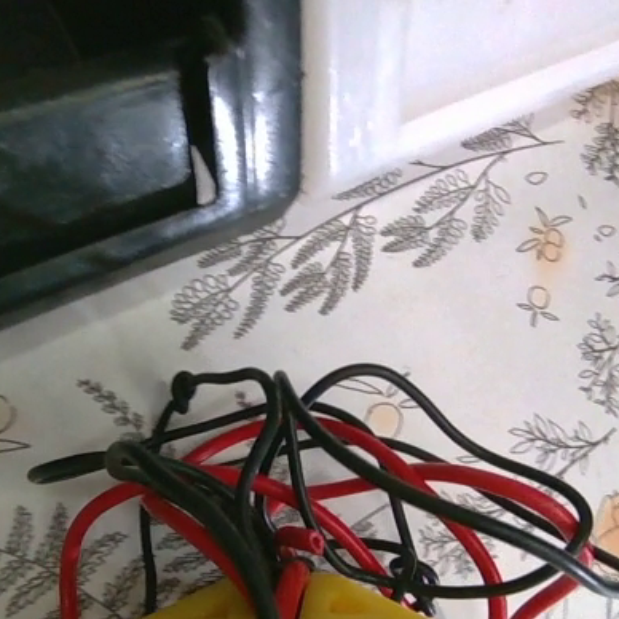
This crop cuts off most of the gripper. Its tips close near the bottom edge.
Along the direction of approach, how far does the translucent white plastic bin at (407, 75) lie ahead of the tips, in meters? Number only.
0.028
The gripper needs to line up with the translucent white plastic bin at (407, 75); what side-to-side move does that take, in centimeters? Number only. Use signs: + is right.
+1.8
